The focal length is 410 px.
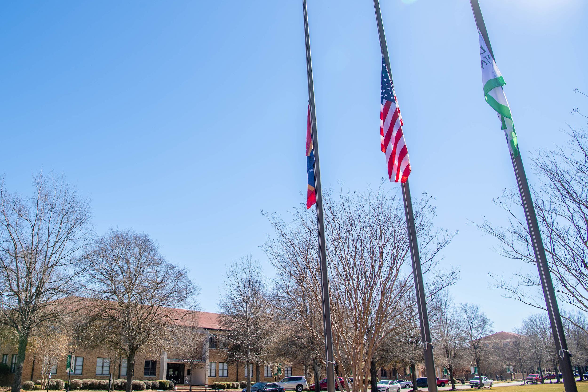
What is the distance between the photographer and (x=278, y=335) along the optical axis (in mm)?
33469

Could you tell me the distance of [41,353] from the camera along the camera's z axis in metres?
35.1

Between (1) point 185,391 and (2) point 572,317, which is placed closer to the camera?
(1) point 185,391

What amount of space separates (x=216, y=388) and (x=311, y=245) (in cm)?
4027

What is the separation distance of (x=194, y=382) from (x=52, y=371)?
15891 millimetres

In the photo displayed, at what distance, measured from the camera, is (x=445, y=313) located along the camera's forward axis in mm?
45469

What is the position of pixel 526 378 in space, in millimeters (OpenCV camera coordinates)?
(37509, 29340, 66750)

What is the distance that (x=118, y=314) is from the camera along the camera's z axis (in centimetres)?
2962

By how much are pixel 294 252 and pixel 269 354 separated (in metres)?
24.2

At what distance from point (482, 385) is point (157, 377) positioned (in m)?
36.6

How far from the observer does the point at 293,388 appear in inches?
1768

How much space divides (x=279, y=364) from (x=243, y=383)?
9169mm

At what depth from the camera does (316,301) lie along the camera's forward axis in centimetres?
1188

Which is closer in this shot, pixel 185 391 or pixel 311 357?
pixel 311 357

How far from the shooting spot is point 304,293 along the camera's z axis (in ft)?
48.4

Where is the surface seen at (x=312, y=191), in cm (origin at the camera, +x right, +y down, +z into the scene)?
(46, -12, 1030)

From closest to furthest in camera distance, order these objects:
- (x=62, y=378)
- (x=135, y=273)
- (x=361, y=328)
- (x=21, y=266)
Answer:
(x=361, y=328), (x=21, y=266), (x=135, y=273), (x=62, y=378)

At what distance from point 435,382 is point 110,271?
1064 inches

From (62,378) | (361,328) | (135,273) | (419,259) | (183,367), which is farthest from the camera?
(183,367)

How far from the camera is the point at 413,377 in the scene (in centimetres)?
3906

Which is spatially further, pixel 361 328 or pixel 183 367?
pixel 183 367

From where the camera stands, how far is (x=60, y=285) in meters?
25.6

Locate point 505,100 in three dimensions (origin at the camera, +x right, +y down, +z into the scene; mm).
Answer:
(4035, -1815, 7891)
